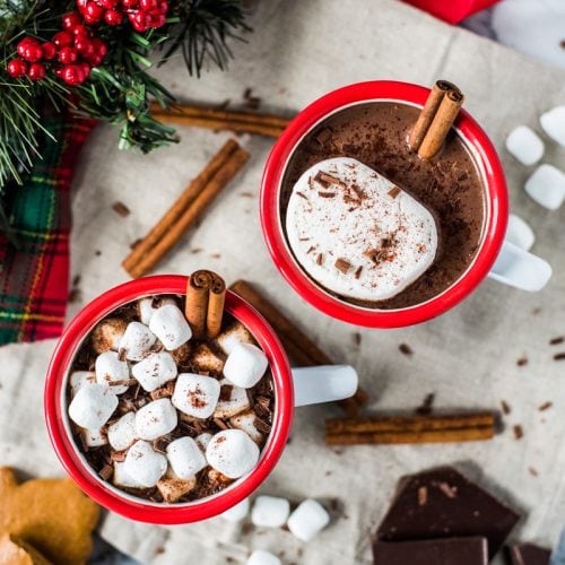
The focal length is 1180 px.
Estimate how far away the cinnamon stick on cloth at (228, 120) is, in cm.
49.7
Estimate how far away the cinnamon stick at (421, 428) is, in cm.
49.4
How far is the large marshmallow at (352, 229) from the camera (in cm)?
41.7
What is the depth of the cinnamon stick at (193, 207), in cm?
49.7
